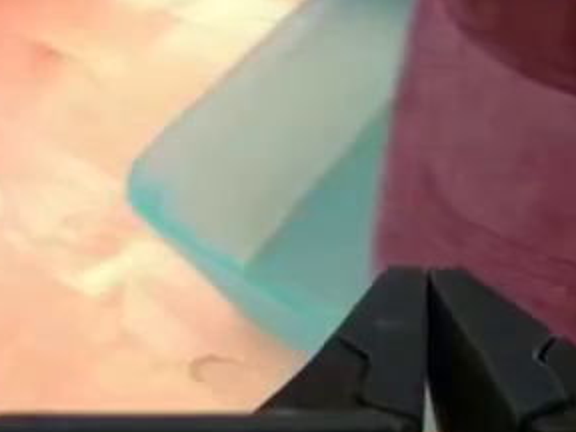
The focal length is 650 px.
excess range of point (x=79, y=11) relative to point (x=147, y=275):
12.9 centimeters
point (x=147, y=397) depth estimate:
23.2 centimeters
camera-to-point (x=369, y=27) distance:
32.0 centimeters
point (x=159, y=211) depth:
28.1 centimeters
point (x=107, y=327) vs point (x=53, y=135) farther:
Point (x=53, y=135)
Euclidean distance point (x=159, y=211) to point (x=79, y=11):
17.7 centimeters
